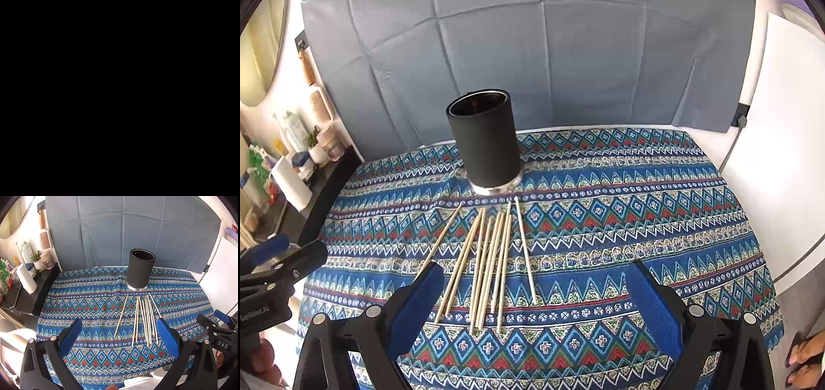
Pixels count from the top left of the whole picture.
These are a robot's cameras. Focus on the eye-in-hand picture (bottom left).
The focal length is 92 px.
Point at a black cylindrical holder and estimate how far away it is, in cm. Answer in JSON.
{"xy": [140, 270], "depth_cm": 34.8}
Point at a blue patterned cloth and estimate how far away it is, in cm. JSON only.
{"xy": [89, 300], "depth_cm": 38.2}
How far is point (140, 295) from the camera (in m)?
0.414
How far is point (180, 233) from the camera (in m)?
0.359
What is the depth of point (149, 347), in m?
0.268
